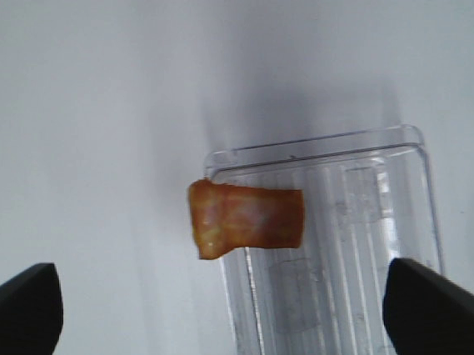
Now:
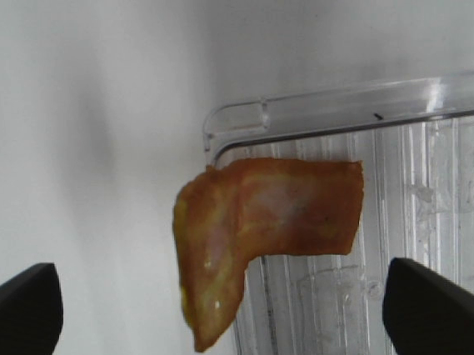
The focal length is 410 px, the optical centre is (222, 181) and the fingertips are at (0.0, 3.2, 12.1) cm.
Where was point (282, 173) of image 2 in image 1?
[254, 196]
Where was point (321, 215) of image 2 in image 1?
[279, 223]
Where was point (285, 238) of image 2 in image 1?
[258, 237]
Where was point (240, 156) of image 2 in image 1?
[227, 182]
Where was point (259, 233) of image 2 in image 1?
[241, 231]
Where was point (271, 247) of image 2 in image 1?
[250, 242]
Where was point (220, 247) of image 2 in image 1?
[212, 218]
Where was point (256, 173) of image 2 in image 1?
[238, 195]
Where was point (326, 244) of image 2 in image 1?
[284, 241]
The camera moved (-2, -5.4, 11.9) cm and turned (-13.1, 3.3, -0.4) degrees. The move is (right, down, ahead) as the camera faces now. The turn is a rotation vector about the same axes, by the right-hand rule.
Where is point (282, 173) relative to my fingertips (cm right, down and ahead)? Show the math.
Match in image 1: (254, 196)
Lens distortion: small
With the camera's turn undone = (254, 196) rotated by (13.1, -3.3, 0.4) degrees = (231, 101)
Parallax in y = 101 - 173 = -72 px
Pixels from centre = 101 - 181 = -80 px
Depth = (focal length * move down - pixels from centre * move ahead) / parallax = (410 * (-5.4) - (-80) * 11.9) / (-72) = (-2214 - (-952)) / (-72) = -1262 / (-72) = 17.5 cm
Right of the camera = (x - centre x) * depth / focal length = (282 - 222) * 17.5 / 410 = 2.6 cm
Down from the camera = (y - centre y) * depth / focal length = (173 - 181) * 17.5 / 410 = -0.3 cm
Offset = (right, down, depth) - fingertips = (2.6, -0.3, 17.5) - (0.0, 3.2, 12.1) = (2.6, -3.5, 5.4) cm
Would closing now pinch that exact spot? no
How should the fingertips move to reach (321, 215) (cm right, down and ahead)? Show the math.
Match in image 1: (279, 223)
Lens distortion: small
With the camera's turn undone = (279, 223) rotated by (13.1, -3.3, 0.4) degrees = (255, 129)
Parallax in y = 129 - 215 = -86 px
Pixels from centre = 129 - 181 = -52 px
Depth = (focal length * move down - pixels from centre * move ahead) / parallax = (410 * (-5.4) - (-52) * 11.9) / (-86) = (-2214 - (-618.8)) / (-86) = -1595.2 / (-86) = 18.5 cm
Right of the camera = (x - centre x) * depth / focal length = (321 - 222) * 18.5 / 410 = 4.5 cm
Down from the camera = (y - centre y) * depth / focal length = (215 - 181) * 18.5 / 410 = 1.5 cm
Offset = (right, down, depth) - fingertips = (4.5, 1.5, 18.5) - (0.0, 3.2, 12.1) = (4.5, -1.7, 6.4) cm
Would closing now pinch that exact spot? no
